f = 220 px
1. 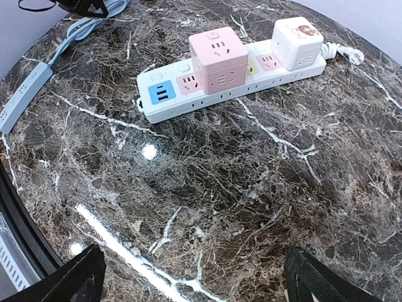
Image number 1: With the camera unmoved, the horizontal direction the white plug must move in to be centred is left.
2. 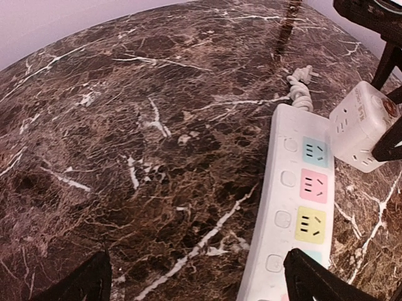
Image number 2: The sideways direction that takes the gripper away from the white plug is left.
